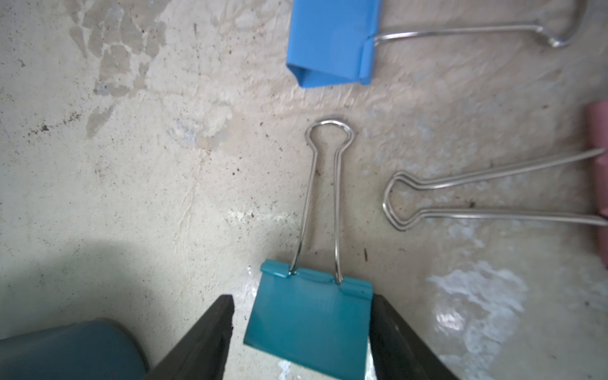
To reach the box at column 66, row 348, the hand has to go left.
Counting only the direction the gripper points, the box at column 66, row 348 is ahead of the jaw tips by 9 mm.
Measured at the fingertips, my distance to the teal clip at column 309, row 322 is 8 mm.
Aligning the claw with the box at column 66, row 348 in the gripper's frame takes 139 mm to the left and 47 mm down.
